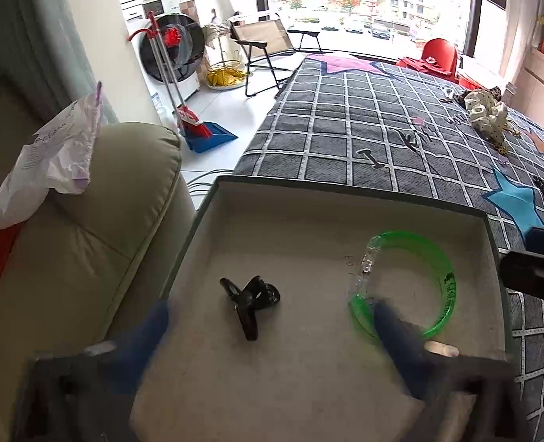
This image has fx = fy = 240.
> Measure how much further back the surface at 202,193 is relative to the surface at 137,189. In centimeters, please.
67.2 cm
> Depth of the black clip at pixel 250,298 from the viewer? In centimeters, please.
13.4 cm
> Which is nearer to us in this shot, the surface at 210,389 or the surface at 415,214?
the surface at 210,389
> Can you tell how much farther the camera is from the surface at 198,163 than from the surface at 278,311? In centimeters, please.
99.7 cm
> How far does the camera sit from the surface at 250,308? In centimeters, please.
13.3 cm
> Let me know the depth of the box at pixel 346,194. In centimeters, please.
15.8 cm
